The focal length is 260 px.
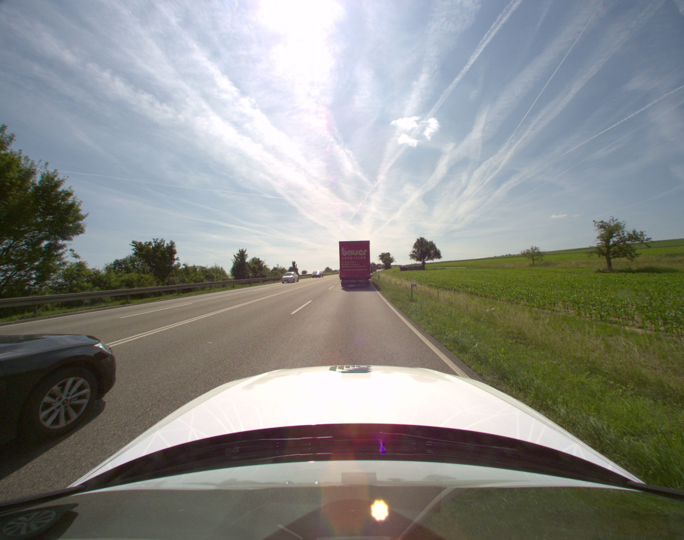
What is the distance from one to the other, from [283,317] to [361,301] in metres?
4.68

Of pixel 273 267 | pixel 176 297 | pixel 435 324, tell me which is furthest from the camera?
pixel 273 267

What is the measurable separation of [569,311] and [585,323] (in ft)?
11.4

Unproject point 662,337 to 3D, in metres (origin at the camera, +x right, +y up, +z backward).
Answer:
(8.58, -1.86, -6.96)

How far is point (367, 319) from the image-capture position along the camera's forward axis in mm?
7792

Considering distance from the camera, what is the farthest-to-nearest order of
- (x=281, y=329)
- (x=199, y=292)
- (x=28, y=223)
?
(x=199, y=292) → (x=28, y=223) → (x=281, y=329)

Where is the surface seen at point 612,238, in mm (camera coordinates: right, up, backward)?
(31384, 3489, -30233)

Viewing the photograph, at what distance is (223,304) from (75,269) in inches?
369

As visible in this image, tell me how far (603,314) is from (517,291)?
836cm

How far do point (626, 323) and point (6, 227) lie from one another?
2500cm

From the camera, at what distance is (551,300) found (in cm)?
1274

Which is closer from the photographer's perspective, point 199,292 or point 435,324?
point 435,324

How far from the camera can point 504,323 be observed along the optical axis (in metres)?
6.46

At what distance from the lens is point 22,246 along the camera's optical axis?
13.2 meters

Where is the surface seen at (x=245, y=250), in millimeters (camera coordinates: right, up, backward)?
(-14119, 2433, -35737)

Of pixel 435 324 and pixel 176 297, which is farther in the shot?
pixel 176 297

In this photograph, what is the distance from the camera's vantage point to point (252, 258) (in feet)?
132

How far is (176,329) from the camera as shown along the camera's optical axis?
7.12m

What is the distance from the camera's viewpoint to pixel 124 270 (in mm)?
17985

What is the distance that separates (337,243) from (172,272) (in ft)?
46.7

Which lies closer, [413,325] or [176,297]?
[413,325]

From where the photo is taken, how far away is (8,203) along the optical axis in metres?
11.2

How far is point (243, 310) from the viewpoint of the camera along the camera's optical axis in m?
10.4
